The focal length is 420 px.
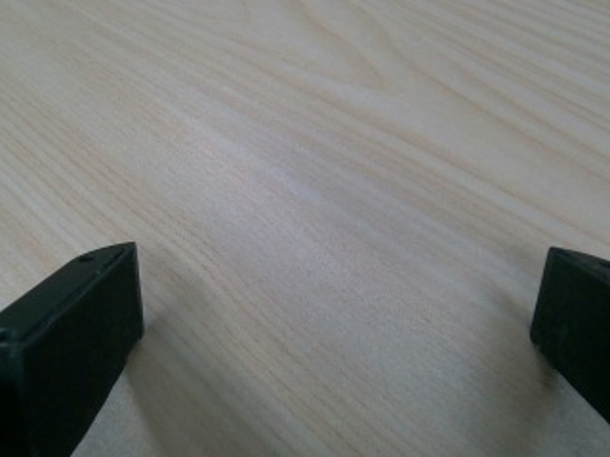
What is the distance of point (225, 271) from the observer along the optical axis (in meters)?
0.10

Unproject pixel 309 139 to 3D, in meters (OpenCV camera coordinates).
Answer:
(0.001, -0.027, 0.124)

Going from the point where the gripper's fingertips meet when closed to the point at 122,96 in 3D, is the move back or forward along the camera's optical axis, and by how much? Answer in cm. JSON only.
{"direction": "forward", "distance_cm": 1.9}

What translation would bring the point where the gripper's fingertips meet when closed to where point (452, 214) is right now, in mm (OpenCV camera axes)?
(34, -10, 1)

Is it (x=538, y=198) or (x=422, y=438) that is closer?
(x=422, y=438)

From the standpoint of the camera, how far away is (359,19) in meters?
0.15

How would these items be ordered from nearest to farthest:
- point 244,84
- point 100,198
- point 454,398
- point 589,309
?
point 589,309 → point 454,398 → point 100,198 → point 244,84

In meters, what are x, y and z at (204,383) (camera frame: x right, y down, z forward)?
(-0.023, 0.035, 0.093)

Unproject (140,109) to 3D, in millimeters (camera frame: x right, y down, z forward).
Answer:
(-52, -38, 129)

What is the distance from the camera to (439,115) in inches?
5.11

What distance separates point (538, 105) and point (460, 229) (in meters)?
0.06

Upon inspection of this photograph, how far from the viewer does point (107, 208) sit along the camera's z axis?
0.11 meters

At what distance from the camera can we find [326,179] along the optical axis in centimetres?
11.8

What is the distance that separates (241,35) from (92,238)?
3.41 inches

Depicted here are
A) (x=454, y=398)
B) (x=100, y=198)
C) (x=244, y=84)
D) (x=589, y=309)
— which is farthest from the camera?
(x=244, y=84)

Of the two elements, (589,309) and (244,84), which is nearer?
(589,309)

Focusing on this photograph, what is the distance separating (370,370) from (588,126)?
4.02 inches

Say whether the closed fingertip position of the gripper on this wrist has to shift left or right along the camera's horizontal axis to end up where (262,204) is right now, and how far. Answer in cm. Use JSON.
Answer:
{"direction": "left", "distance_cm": 1.8}

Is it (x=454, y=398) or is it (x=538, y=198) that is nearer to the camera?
(x=454, y=398)

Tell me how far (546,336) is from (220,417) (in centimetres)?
7.2

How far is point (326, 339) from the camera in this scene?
0.10m

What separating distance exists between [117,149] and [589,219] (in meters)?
0.14

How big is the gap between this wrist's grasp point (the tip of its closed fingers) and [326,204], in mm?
13

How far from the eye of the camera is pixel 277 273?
105 millimetres

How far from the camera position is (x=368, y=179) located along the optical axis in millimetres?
118

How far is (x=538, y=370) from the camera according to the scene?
96 millimetres

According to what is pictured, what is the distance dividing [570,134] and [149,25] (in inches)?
5.71
